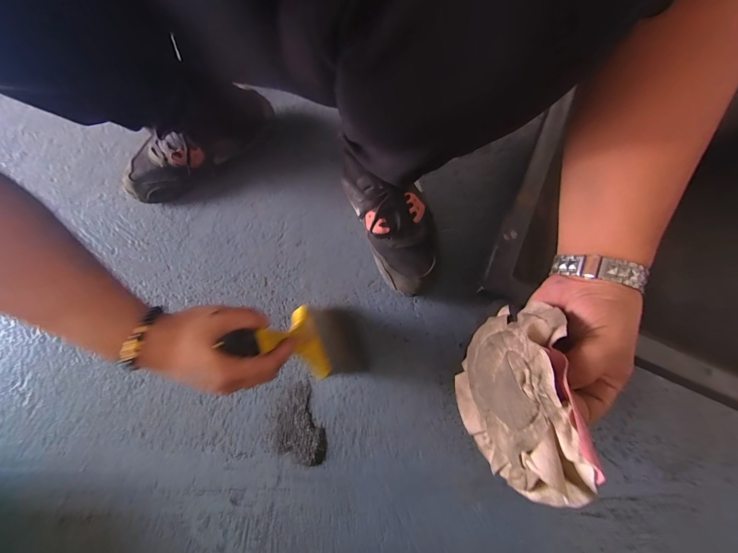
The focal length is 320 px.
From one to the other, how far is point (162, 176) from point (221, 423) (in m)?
0.395

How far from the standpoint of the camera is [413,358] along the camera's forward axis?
1.563 ft

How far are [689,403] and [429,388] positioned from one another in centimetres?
36.0

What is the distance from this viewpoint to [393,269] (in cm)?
47.1

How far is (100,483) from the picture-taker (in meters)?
0.416

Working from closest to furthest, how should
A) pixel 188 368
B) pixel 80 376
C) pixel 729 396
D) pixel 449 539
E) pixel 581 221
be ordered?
1. pixel 581 221
2. pixel 188 368
3. pixel 729 396
4. pixel 449 539
5. pixel 80 376

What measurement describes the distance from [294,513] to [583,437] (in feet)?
1.230

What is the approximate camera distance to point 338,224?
21.78 inches

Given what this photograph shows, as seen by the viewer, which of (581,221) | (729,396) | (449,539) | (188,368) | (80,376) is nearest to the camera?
(581,221)

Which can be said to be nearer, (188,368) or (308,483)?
(188,368)

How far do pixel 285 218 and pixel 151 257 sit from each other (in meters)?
0.224

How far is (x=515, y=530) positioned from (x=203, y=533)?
394 millimetres

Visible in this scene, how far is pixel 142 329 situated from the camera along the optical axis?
11.10 inches

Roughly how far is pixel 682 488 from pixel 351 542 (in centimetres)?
43.8

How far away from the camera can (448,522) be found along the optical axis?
41.0 cm

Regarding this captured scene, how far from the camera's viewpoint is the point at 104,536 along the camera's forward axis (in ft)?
1.304

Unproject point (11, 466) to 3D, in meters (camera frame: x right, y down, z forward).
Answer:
(-0.466, 0.248, 0.419)

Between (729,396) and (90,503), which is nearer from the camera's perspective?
(729,396)

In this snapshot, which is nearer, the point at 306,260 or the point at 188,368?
the point at 188,368

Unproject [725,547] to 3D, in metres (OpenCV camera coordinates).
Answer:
(0.441, 0.335, 0.397)

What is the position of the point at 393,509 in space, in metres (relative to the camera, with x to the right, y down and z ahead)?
(0.032, 0.300, 0.412)

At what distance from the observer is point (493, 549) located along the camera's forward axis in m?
0.404

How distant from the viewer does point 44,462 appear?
16.68 inches
